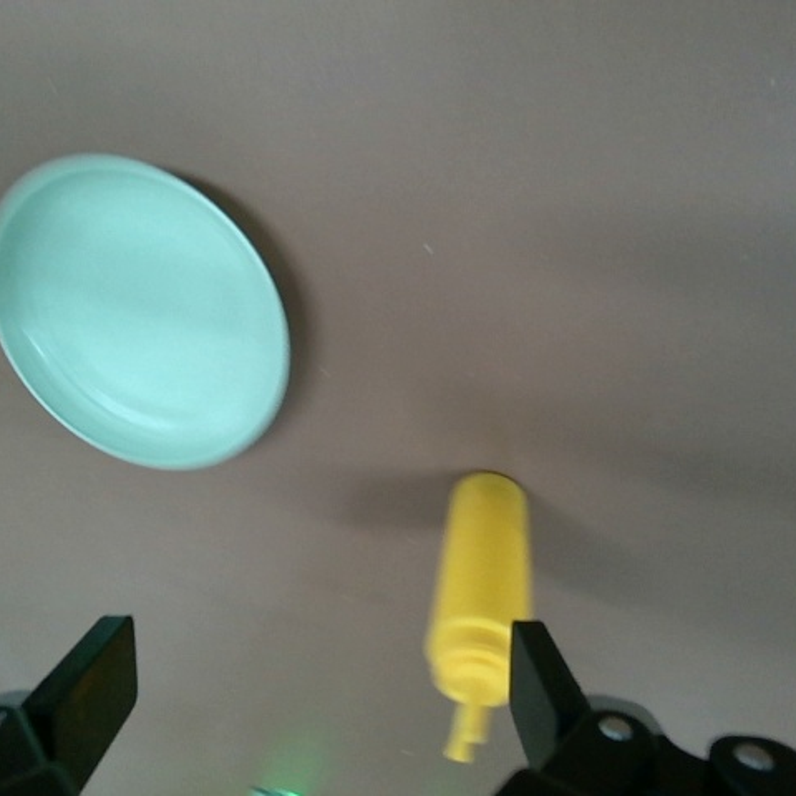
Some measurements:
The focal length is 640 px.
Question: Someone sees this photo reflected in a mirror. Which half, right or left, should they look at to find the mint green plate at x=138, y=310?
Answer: right

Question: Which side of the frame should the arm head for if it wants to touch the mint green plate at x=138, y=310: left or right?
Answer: left

